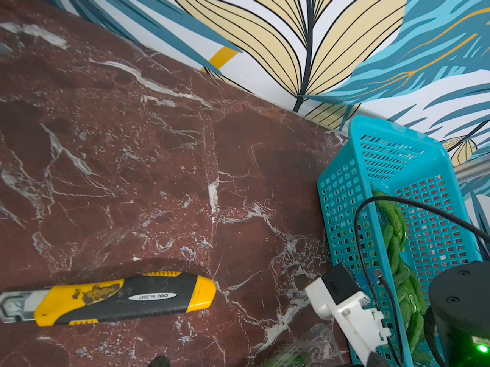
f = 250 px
Q: Which way along the left-right axis of the frame is the yellow-and-black tool handle from the hand?
A: left
Q: In the photo, is the yellow-and-black tool handle right or left of the teal basket at pixel x=390, y=157?
A: left
Q: The teal basket at pixel x=390, y=157 is the goal: which vertical direction on screen gets the yellow-and-black tool handle there?
A: up
Q: Destination is the teal basket at pixel x=390, y=157. Moving the yellow-and-black tool handle there: closer to the camera or farther from the camera?
A: farther
